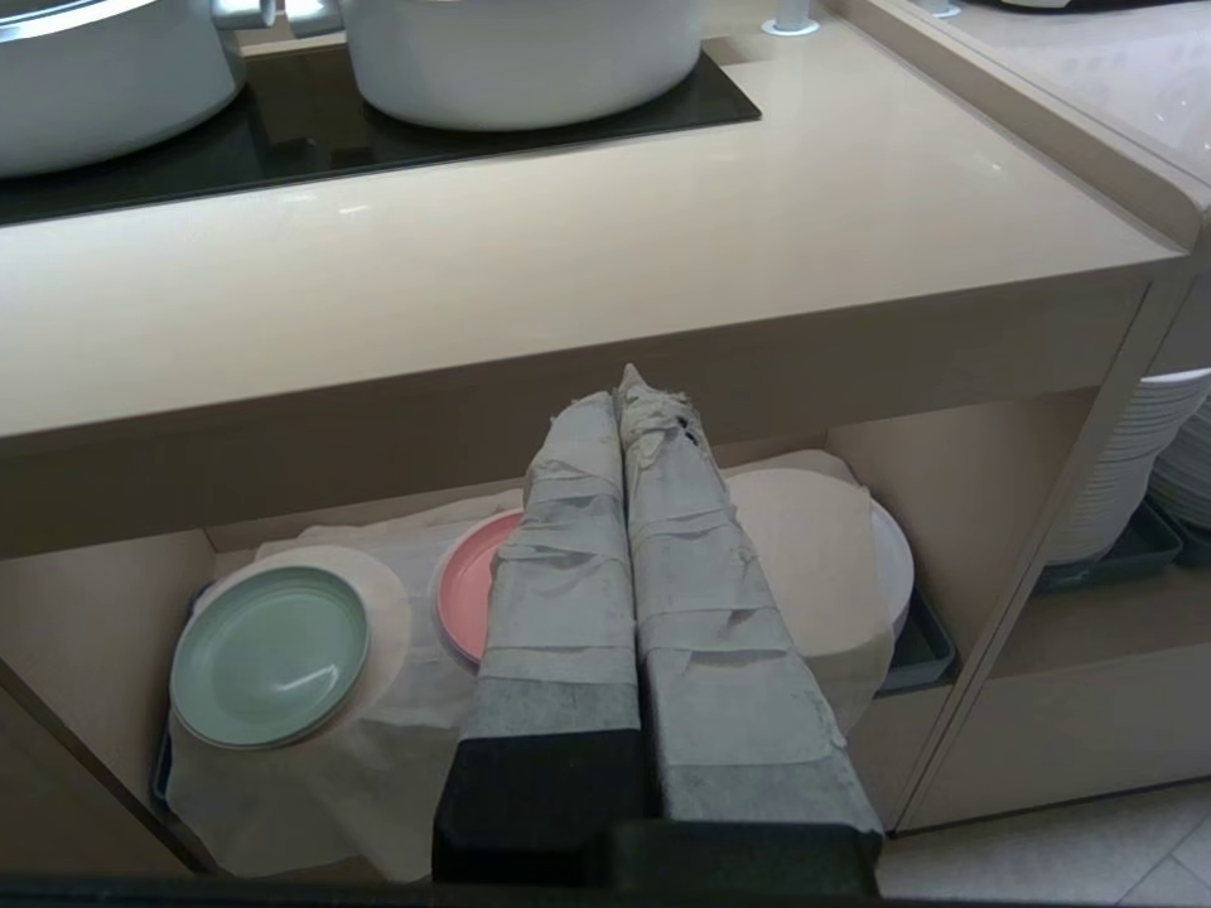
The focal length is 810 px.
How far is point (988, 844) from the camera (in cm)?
105.9
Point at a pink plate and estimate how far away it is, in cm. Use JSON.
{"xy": [467, 565], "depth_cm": 83.8}
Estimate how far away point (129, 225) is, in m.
0.593
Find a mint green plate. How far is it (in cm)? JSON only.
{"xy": [271, 653], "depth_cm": 78.6}
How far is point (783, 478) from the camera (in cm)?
90.7
